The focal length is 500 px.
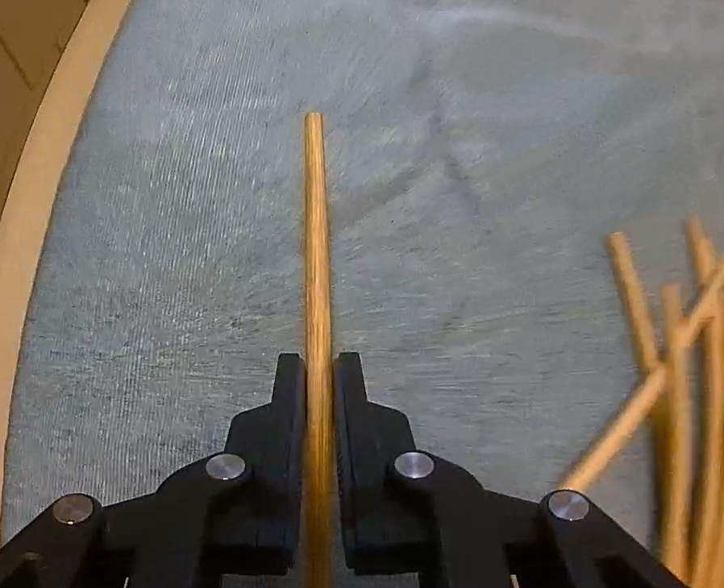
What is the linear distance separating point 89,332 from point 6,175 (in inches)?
40.05

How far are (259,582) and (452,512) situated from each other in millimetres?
96

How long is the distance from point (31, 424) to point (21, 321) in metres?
0.887

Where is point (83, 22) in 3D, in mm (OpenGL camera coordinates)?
(-760, 736, -1050)

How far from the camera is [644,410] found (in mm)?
158

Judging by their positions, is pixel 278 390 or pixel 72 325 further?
pixel 72 325

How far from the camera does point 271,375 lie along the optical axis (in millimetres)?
154

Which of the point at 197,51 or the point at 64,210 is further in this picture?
the point at 197,51

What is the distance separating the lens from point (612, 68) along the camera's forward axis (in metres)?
0.216

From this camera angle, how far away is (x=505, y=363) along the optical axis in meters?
0.164

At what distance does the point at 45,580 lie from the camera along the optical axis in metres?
0.049

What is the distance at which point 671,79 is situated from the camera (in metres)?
0.221

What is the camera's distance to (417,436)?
6.04 inches

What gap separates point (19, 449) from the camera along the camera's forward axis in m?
0.134

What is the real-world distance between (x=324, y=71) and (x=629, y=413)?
7.09 inches

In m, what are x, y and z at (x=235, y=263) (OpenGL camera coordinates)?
(-0.043, 0.010, -0.163)

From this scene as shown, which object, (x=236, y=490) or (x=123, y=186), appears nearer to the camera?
(x=236, y=490)

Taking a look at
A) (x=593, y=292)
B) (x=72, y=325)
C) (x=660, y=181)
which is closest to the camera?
(x=72, y=325)

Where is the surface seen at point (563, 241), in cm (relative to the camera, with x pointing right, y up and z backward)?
(7.9, 1.9, -18.1)

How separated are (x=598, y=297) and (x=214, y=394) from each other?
143mm

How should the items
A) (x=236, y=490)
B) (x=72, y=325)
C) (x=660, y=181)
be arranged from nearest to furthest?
(x=236, y=490) < (x=72, y=325) < (x=660, y=181)

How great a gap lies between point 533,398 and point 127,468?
0.136 metres

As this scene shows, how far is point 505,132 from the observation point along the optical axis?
0.632 ft
